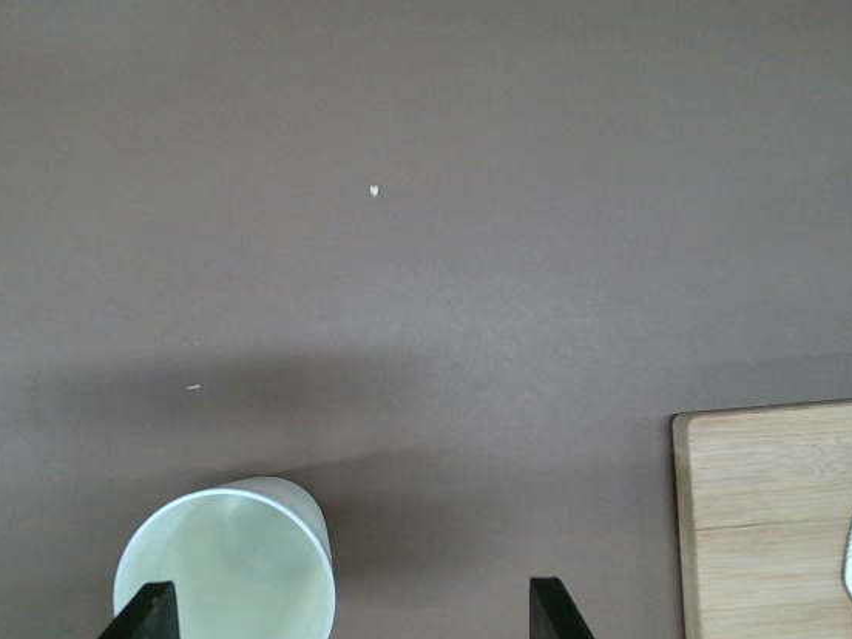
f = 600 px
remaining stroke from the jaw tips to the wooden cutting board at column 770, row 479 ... 0.11 metres.
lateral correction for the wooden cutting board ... Right.
